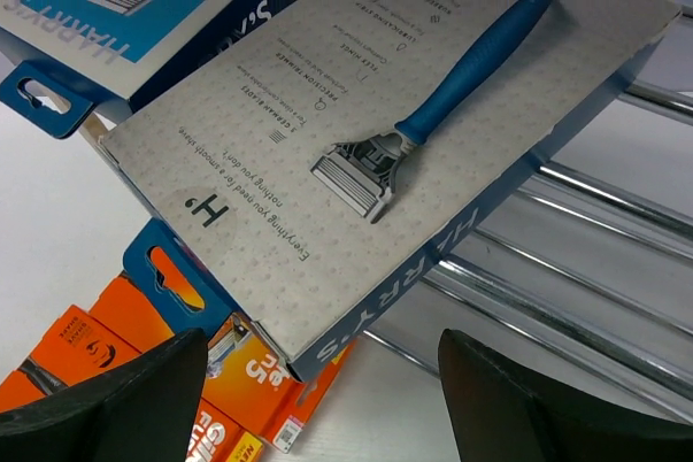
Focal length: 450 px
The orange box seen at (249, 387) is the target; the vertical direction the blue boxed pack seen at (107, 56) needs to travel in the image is down.
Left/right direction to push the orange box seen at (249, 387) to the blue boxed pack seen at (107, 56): left.
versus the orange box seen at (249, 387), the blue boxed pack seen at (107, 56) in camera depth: closer
